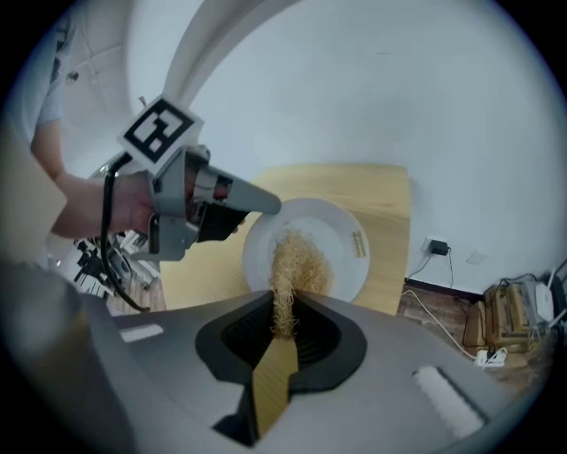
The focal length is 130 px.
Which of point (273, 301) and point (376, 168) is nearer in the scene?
point (273, 301)

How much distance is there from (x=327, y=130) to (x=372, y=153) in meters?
0.165

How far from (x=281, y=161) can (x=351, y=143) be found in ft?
1.052

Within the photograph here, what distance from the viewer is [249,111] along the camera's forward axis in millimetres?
484

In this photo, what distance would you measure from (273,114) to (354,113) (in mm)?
314

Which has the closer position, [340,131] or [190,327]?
[190,327]

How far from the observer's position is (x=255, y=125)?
52.4cm

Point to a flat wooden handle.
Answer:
(273, 381)

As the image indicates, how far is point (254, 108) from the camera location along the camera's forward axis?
1.518ft

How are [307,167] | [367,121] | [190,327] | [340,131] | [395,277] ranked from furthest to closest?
[307,167]
[340,131]
[367,121]
[395,277]
[190,327]

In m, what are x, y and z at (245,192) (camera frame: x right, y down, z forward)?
(-0.043, -0.037, 0.141)

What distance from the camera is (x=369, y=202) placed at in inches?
9.12

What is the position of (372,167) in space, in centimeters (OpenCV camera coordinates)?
(26.0, -17.7, 33.9)

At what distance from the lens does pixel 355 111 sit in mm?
291

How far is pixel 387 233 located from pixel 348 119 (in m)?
0.368

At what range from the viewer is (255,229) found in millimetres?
179

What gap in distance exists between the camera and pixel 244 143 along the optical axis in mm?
633

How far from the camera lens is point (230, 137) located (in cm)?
66.5
